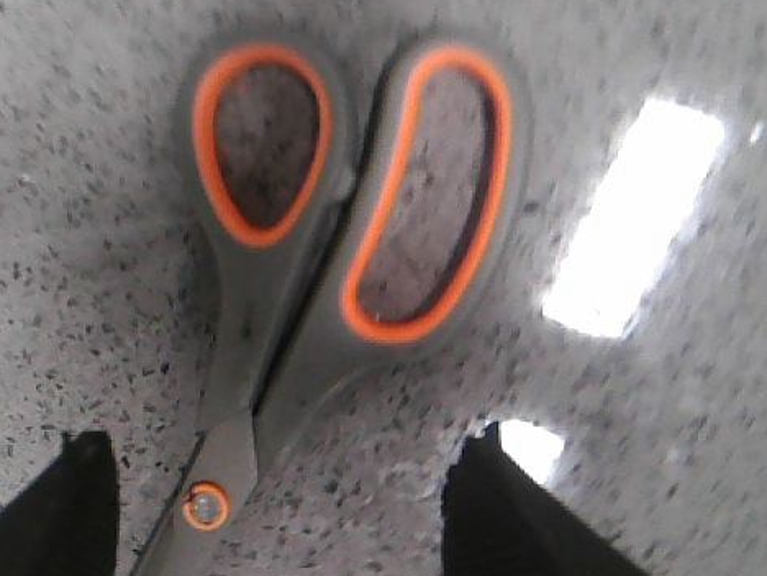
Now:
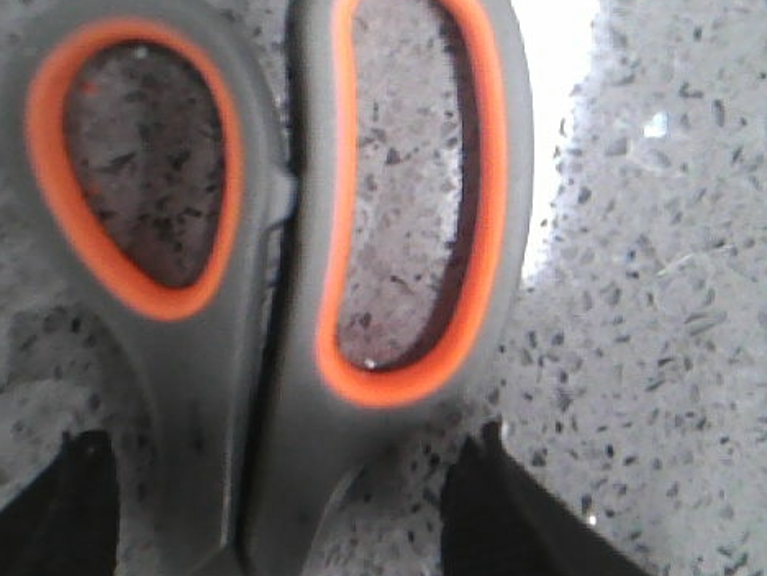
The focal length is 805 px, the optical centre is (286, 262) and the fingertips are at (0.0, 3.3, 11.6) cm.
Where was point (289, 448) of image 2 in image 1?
[305, 352]
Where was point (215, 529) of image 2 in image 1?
[243, 392]
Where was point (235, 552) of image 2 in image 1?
[252, 413]
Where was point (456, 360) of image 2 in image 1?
[434, 323]
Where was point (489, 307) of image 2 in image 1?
[466, 293]
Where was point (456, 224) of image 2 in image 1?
[461, 234]
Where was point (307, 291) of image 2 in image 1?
[345, 250]
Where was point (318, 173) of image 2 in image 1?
[374, 173]
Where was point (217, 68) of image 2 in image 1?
[326, 91]
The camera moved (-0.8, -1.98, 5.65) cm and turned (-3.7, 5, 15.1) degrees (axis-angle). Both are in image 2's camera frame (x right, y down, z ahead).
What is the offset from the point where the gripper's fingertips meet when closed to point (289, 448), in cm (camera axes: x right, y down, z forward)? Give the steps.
In image 1: (305, 352)
Lens distortion: small
With the camera's turn undone = (305, 352) rotated by (3.7, -5, -15.1) degrees = (251, 301)
Parallax in y = 301 − 448 = -147 px
Pixels from centre = 301 − 262 = 39 px
Depth = (focal length × move down − pixels from centre × move ahead) ÷ parallax = (805 × (-1.98) − 39 × 5.65) ÷ (-147) = (-1593.9 − 220.35) ÷ (-147) = -1814.25 ÷ (-147) = 12.3 cm
Right of the camera = (x − centre x) × depth ÷ focal length = (289 − 286) × 12.3 ÷ 805 = 0.0 cm
Down from the camera = (y − centre y) × depth ÷ focal length = (448 − 262) × 12.3 ÷ 805 = 2.8 cm
Offset = (right, down, depth) − fingertips = (0.0, 2.8, 12.3) − (0.0, 3.3, 11.6) = (0.0, -0.5, 0.7) cm
If I closed now, would that point be between the fingertips? maybe
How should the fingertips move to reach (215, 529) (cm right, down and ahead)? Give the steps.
In image 1: (243, 392)
Lens distortion: small
With the camera's turn undone = (243, 392) rotated by (3.7, -5, -15.1) degrees = (202, 356)
Parallax in y = 356 − 529 = -173 px
Pixels from centre = 356 − 262 = 94 px
Depth = (focal length × move down − pixels from centre × move ahead) ÷ parallax = (805 × (-1.98) − 94 × 5.65) ÷ (-173) = (-1593.9 − 531.1) ÷ (-173) = -2125 ÷ (-173) = 12.3 cm
Right of the camera = (x − centre x) × depth ÷ focal length = (215 − 286) × 12.3 ÷ 805 = -1.1 cm
Down from the camera = (y − centre y) × depth ÷ focal length = (529 − 262) × 12.3 ÷ 805 = 4.1 cm
Offset = (right, down, depth) − fingertips = (-1.1, 4.1, 12.3) − (0.0, 3.3, 11.6) = (-1.1, 0.8, 0.7) cm
If I closed now, would that point be between the fingertips? yes
